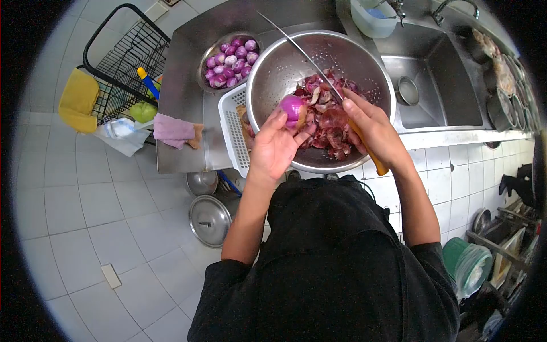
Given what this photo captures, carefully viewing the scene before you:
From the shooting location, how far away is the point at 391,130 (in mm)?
211

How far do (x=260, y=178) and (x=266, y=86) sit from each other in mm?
238

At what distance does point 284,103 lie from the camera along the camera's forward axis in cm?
27.0

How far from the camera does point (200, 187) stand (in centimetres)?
132.3

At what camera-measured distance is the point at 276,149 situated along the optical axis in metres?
0.317

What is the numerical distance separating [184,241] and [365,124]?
1.224 m

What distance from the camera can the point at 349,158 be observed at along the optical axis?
37.5cm

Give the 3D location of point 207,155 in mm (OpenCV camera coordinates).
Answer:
(-292, -76, 676)

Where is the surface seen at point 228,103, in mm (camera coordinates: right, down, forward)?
(-172, -240, 548)

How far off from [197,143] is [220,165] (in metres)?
0.127

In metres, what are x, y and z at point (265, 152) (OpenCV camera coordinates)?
(-0.022, -0.035, 0.288)

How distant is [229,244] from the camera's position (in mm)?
343

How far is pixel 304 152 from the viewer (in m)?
0.421

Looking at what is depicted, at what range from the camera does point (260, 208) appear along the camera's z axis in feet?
1.065

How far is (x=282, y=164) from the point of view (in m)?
0.308
